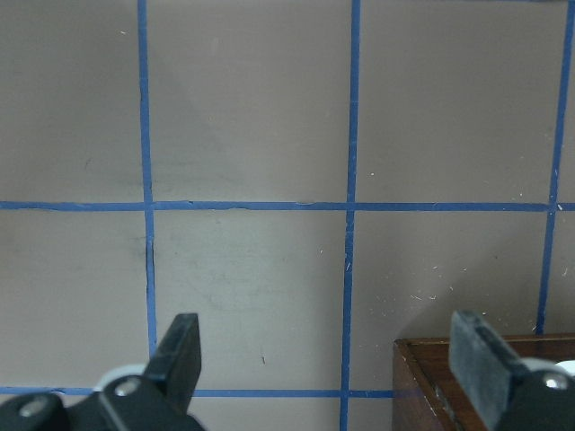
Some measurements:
What is the distance between the camera and the box? Roughly is fine.
Answer: 430 mm
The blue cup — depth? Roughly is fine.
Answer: can't see any blue cup
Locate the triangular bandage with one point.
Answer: triangular bandage not visible
How far apart are pixel [169, 391] and pixel [24, 170] in real space, point to point? Roughly is fine.
Answer: 482 mm
Can you measure pixel [364, 157] to pixel [124, 144]? Roughly is fine.
Answer: 278 mm
